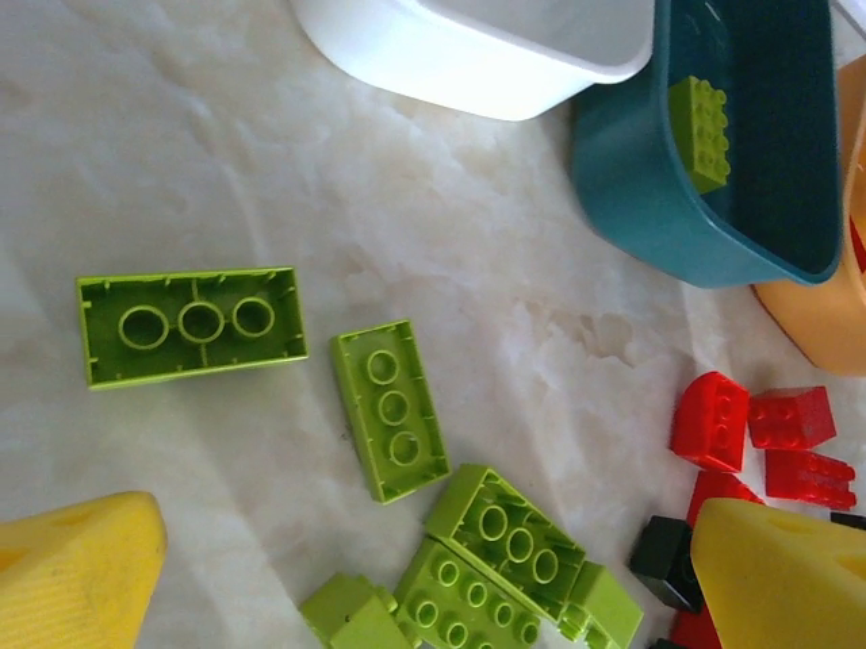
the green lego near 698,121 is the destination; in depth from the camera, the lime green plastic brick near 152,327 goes farther
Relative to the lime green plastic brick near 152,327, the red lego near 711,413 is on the right in the image.
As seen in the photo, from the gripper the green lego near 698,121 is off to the right.
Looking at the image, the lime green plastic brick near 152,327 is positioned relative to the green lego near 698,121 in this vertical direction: down.
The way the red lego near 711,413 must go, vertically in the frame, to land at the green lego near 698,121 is up.
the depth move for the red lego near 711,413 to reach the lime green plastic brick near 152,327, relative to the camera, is closer
